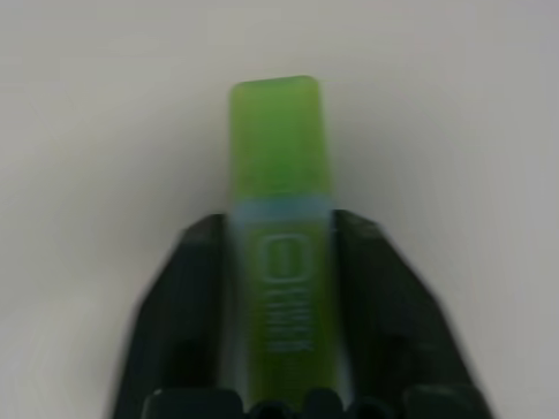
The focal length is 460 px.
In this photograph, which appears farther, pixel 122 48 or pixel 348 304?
pixel 122 48

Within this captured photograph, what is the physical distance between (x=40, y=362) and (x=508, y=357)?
0.115 metres

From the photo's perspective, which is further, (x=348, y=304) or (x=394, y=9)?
(x=394, y=9)

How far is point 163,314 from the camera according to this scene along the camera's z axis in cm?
8.0

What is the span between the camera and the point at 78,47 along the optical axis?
0.143 m

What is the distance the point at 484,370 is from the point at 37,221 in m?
0.122

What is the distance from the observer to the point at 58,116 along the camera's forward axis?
0.445 feet

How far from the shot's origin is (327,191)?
10.9 cm

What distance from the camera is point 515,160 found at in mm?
121

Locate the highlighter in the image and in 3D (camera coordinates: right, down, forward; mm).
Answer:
(277, 166), at (-1, -10, 109)

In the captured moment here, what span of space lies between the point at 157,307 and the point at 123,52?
9.4 cm

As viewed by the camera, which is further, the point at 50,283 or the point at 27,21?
the point at 27,21

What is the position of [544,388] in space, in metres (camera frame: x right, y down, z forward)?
(0.059, 0.040, 0.105)

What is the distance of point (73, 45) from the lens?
5.64 inches

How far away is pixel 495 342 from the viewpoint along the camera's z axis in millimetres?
108

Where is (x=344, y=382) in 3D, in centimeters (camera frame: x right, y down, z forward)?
(1.4, 3.7, 9.7)

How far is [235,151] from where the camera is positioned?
11.2cm

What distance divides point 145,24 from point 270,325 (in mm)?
104
